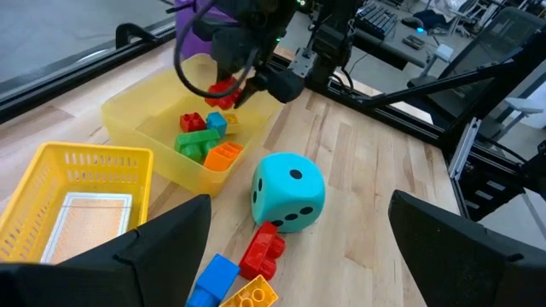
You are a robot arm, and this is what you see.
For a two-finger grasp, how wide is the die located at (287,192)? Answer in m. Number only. 0.098
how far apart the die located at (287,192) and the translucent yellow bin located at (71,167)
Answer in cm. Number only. 25.2
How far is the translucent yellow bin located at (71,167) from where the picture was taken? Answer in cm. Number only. 31.7
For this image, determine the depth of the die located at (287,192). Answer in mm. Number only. 327
